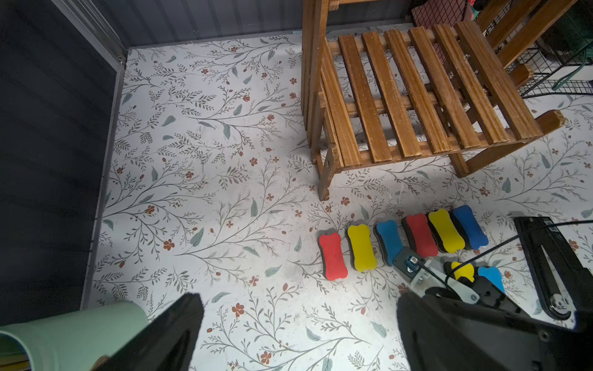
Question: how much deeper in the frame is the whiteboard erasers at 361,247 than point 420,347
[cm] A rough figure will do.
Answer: roughly 27 cm

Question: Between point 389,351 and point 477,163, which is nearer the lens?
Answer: point 389,351

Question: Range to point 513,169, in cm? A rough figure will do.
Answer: roughly 42 cm

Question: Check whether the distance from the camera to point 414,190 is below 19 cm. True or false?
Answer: false

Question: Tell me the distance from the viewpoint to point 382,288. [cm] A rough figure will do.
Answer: roughly 35 cm

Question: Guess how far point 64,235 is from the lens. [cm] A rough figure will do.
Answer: roughly 36 cm

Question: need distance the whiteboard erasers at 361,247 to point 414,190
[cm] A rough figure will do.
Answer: roughly 16 cm

